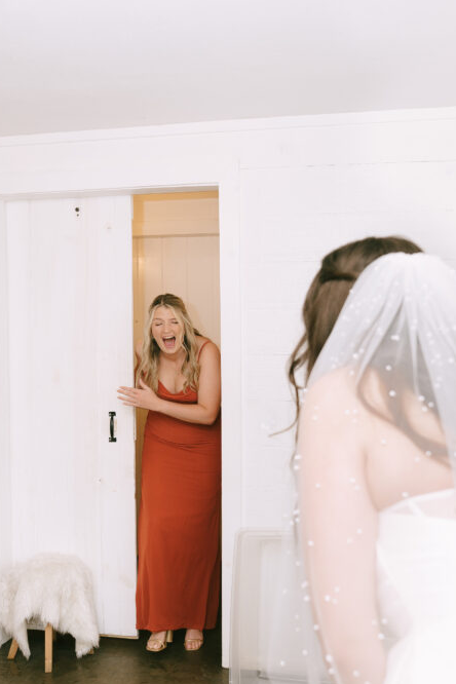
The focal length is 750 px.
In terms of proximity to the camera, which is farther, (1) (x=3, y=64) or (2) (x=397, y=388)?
(1) (x=3, y=64)

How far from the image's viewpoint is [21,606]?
123 inches

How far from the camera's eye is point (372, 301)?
133cm

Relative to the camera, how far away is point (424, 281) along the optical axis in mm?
1342

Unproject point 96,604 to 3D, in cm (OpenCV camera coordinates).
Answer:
(-64, 126, 349)

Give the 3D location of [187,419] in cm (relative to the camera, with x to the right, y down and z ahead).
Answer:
(-19, 36, 342)

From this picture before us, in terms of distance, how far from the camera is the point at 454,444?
1213 mm

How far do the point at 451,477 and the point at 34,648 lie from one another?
9.23 feet

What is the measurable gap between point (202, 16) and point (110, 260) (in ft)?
4.77

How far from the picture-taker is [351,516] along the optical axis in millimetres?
1152

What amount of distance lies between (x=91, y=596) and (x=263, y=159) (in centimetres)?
208

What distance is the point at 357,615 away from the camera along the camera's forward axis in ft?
3.79

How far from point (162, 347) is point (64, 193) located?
32.4 inches

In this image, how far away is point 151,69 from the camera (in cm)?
265

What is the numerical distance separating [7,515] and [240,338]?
142 centimetres

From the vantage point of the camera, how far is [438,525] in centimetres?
118

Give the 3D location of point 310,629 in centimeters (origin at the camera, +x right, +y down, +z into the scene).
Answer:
(15, 52, 132)

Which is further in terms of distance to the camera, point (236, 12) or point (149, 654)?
point (149, 654)

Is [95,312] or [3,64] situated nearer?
[3,64]

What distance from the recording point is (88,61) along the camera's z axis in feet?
8.42

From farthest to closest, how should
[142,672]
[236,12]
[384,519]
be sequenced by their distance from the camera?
1. [142,672]
2. [236,12]
3. [384,519]

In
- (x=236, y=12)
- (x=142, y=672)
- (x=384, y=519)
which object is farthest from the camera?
(x=142, y=672)

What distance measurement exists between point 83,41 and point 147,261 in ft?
7.47
